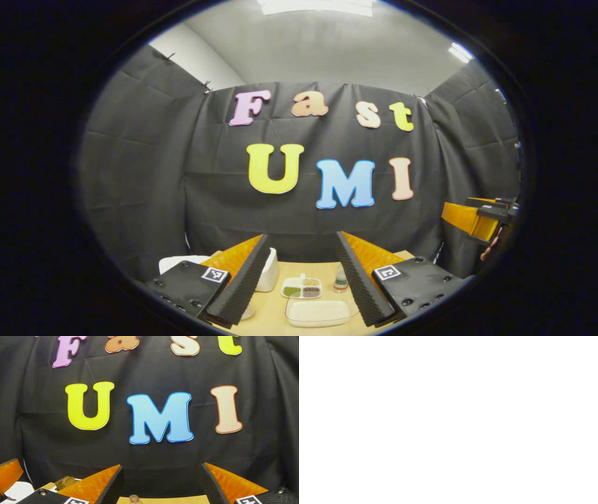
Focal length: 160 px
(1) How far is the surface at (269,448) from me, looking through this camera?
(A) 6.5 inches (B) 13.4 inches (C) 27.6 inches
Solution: (C) 27.6 inches
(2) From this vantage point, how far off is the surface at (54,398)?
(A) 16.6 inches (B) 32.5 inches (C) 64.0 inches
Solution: (B) 32.5 inches
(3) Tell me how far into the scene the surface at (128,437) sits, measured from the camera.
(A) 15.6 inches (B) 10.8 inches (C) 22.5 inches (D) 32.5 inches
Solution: (D) 32.5 inches
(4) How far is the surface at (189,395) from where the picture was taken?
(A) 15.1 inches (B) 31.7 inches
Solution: (B) 31.7 inches
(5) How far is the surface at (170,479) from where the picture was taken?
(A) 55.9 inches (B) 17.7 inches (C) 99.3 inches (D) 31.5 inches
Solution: (D) 31.5 inches
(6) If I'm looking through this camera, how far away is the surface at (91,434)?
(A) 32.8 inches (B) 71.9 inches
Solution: (A) 32.8 inches
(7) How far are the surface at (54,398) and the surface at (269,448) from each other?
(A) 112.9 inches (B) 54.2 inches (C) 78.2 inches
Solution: (B) 54.2 inches
